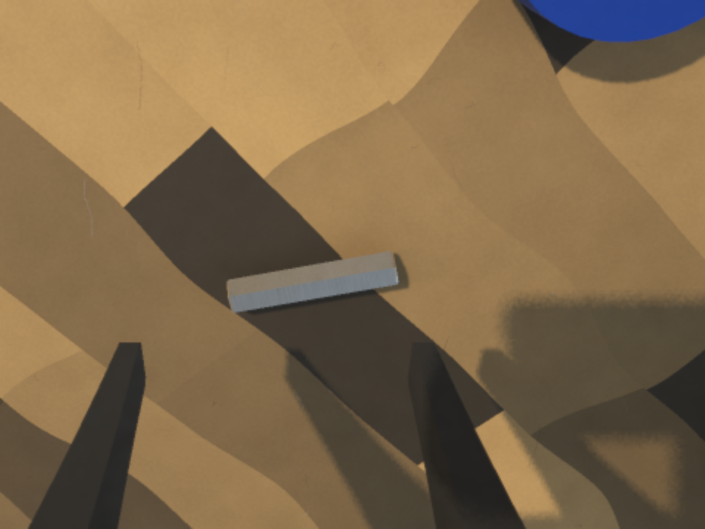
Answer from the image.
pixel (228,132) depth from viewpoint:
17.1 cm
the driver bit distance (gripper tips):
4.8 cm
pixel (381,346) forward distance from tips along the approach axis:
5.1 cm
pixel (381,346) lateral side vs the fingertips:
Right
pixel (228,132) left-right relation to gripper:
Left
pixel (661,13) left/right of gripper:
Right
